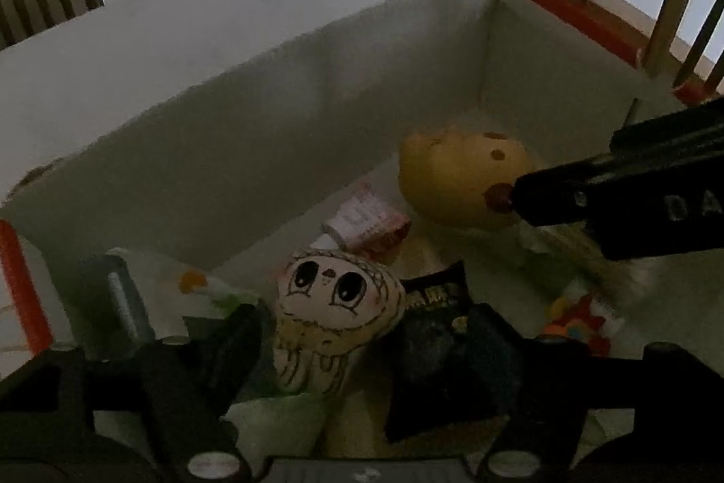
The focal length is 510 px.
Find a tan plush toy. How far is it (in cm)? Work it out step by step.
Position in the image: (447, 173)
Edge pixels: (461, 227), (469, 133)
Apparent span = sqrt((469 - 461)**2 + (227 - 133)**2) = 94 px
Actual span ~ 4.1 cm
Depth = focal length * actual span / apparent span = 510 * 4.1 / 94 = 22.2 cm
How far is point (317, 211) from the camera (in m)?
0.29
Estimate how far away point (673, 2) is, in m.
0.70
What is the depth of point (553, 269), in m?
0.24
